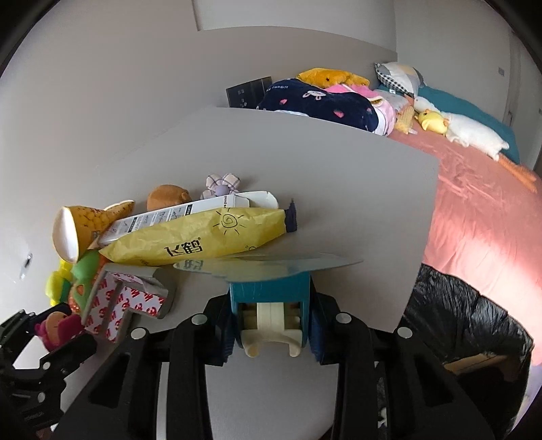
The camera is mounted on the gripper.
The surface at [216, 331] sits 7 centimeters from the camera.
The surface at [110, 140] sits 30 centimeters from the camera.
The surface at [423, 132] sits 86 centimeters from the camera.
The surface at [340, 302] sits 12 centimeters from the camera.
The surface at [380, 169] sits 20 centimeters from the camera.
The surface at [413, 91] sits 104 centimeters from the camera.
